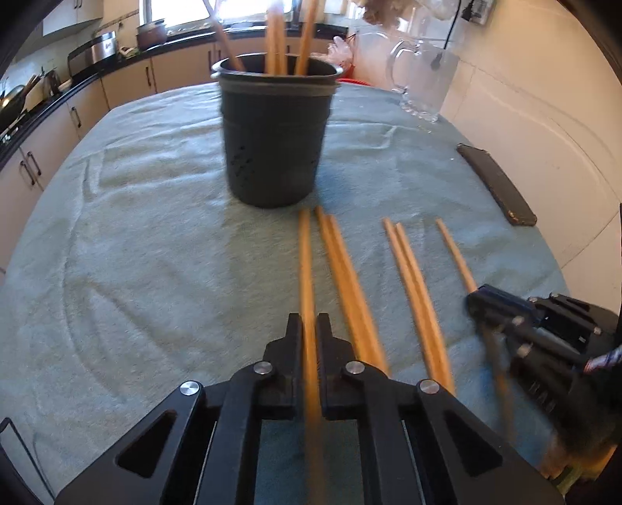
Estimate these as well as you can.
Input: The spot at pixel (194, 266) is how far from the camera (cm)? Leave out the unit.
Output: 14.3
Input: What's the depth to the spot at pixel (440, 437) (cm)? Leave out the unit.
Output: 4.3
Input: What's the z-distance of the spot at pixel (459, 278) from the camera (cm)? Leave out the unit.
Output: 16.3
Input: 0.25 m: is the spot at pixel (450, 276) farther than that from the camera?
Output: no
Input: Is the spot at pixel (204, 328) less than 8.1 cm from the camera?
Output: no
